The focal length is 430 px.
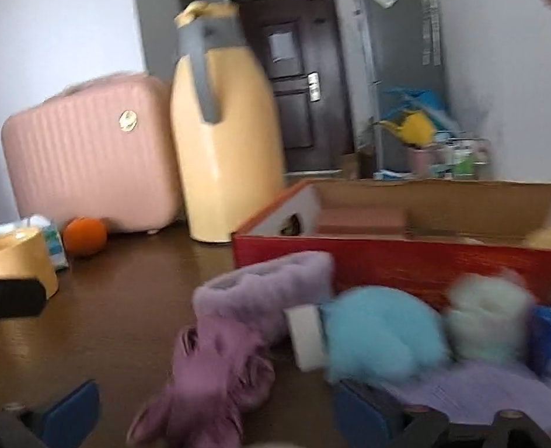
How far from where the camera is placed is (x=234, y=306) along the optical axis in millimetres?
287

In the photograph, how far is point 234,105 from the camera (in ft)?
1.668

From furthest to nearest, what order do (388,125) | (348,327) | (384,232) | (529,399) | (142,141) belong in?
(388,125), (142,141), (384,232), (348,327), (529,399)

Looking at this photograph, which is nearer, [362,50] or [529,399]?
[529,399]

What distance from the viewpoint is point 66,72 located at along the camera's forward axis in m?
2.743

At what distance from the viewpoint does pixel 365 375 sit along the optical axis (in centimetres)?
24.8

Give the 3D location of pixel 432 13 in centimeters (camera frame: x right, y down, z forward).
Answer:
(112.0, -148.3, 263.6)

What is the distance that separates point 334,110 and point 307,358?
15.056 feet

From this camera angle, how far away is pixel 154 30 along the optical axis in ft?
9.317

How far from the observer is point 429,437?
0.076m

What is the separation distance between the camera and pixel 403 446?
0.242 feet

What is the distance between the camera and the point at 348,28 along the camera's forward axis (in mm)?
4304

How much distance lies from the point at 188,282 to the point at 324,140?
445.3 centimetres

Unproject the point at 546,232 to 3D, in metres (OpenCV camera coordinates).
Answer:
(0.245, -0.001, 0.338)

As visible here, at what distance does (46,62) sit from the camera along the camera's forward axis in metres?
2.745

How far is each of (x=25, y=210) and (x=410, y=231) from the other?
1.942 feet

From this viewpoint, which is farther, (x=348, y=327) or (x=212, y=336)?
(x=348, y=327)

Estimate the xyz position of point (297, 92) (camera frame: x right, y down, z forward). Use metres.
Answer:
(0.265, -1.454, 4.662)

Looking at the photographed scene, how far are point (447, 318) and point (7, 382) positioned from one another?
33.8cm

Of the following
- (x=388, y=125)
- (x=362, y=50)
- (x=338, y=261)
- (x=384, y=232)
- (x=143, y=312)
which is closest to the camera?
(x=338, y=261)

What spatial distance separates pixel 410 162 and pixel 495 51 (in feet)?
4.025

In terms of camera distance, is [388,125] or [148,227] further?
[388,125]

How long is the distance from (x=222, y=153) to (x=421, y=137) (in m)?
2.257
